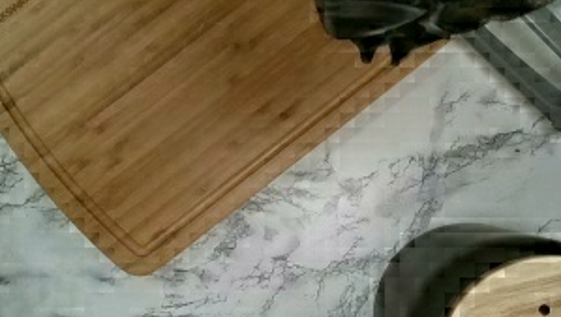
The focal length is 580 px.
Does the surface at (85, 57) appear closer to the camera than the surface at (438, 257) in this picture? no
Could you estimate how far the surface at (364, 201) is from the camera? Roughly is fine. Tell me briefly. Looks like 51 cm.
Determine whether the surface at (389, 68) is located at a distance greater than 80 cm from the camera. no
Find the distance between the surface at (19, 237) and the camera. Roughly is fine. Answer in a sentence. That's 51 cm.
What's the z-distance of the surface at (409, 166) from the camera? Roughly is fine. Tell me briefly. Around 51 cm.
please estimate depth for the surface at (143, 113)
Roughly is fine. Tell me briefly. Around 50 cm.
